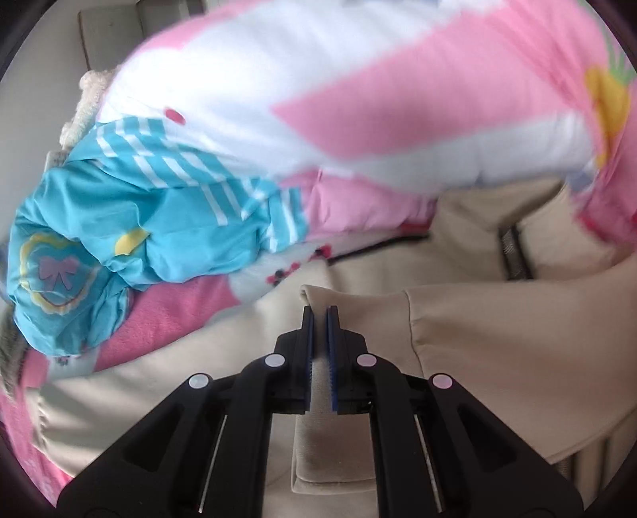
1. Could you figure out which of pixel (401, 310) and pixel (241, 127) is farther away?
Pixel (241, 127).
2. Please report the distance between the lens and pixel (289, 58).
115mm.
3. Camera-to-pixel (409, 102) range?
129mm.
4. So how far is pixel (409, 102) from pixel (289, 58)?
82mm.
5. Find the distance between pixel (517, 214) and the camera.
186mm.
6. What's the z-distance of pixel (491, 136) from the camera?
139mm.
7. What distance is there between pixel (241, 127) and pixel (411, 187)?
164mm.
